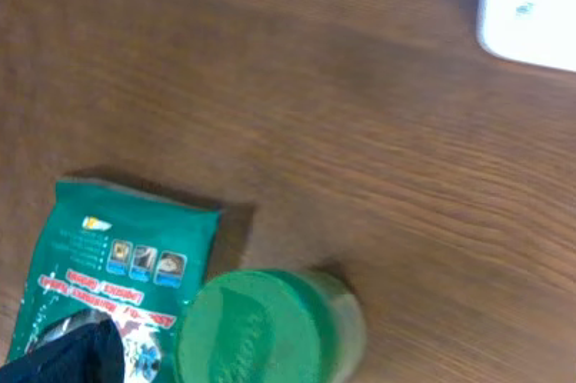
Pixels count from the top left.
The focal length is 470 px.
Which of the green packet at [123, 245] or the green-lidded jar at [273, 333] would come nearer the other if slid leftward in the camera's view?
the green-lidded jar

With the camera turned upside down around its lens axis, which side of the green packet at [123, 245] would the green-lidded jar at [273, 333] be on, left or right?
left

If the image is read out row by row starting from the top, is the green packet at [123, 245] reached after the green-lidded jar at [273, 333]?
no

